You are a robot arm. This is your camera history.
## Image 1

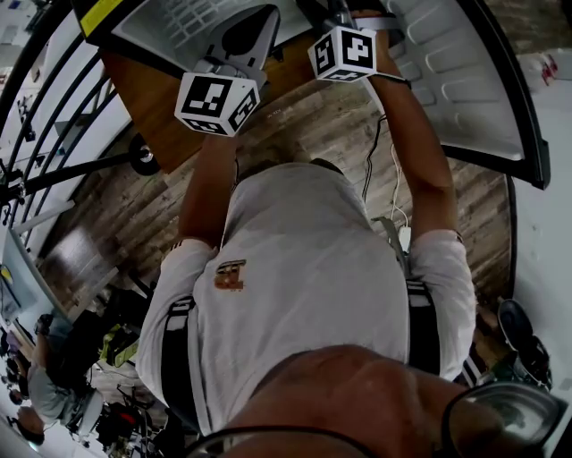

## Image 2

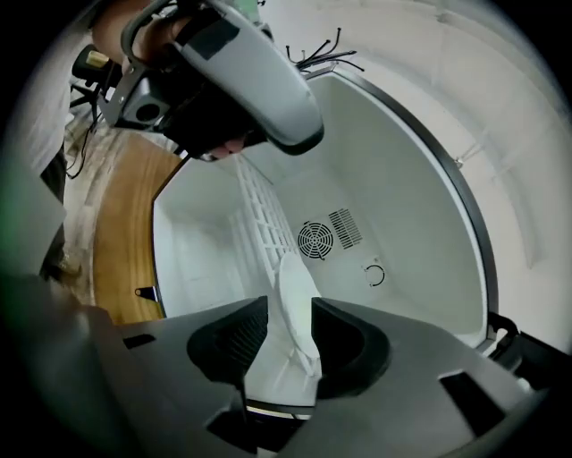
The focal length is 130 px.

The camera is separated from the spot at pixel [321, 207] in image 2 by thirty-two centimetres.
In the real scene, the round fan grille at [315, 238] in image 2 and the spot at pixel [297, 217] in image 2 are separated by seven centimetres, point to point.
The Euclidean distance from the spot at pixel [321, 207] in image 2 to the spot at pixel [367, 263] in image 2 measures sixteen centimetres.
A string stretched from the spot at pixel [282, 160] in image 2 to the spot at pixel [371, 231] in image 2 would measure twenty-five centimetres.
